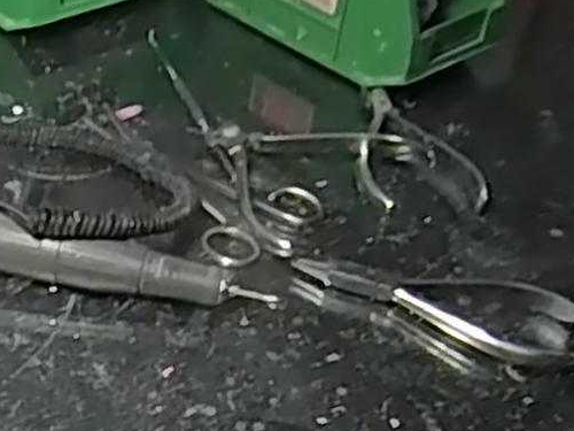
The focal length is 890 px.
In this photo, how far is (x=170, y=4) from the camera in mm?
629

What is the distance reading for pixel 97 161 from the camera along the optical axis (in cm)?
46.8

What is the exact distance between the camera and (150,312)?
1.254ft

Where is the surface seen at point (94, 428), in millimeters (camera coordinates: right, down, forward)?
(-73, 81, 325)

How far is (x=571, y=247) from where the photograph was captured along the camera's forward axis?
0.47 metres

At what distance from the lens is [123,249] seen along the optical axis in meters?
0.38

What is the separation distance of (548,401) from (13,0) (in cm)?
39.0

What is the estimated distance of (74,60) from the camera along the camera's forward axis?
22.17 inches

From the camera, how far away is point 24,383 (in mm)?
336

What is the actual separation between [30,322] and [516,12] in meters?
0.57

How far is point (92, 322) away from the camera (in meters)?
0.37

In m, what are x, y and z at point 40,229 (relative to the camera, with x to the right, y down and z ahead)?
(-0.103, 0.006, 0.364)

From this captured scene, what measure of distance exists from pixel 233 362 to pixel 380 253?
0.11 m

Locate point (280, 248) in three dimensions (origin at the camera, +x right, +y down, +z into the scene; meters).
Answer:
(-0.004, 0.016, 0.416)

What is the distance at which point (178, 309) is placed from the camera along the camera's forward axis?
15.21 inches

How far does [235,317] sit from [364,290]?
0.205 feet
